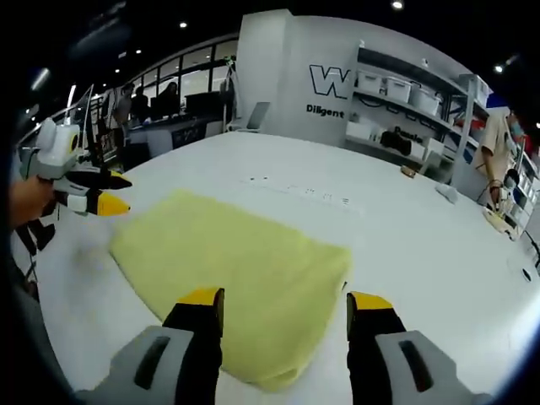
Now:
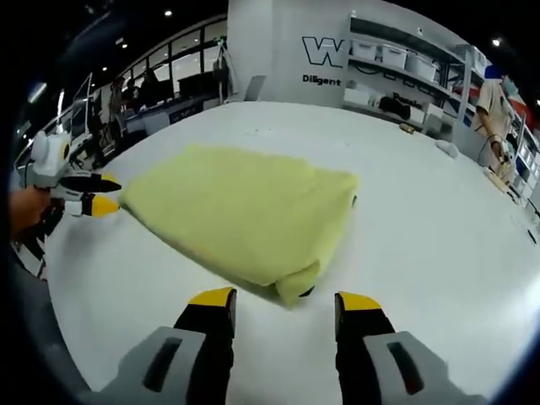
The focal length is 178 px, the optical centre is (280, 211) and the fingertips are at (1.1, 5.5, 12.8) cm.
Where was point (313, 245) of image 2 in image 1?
[295, 348]
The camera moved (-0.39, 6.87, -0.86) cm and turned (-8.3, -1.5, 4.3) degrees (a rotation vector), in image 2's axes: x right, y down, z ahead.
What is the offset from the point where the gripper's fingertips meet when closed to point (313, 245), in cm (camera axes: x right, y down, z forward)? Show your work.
Same point in image 1: (295, 348)
Lens distortion: too large to triangulate
Estimated depth ≈ 13.6 cm
Right of the camera = (x − centre x) × depth / focal length = (313 − 280) × 13.6 / 178 = 2.5 cm
Down from the camera = (y − centre y) × depth / focal length = (245 − 211) × 13.6 / 178 = 2.6 cm
From the fingertips = (right, down, depth) − fingertips = (2.5, 2.6, 13.6) − (1.1, 5.5, 12.8) = (1.4, -2.9, 0.8) cm
Between the fingers? no
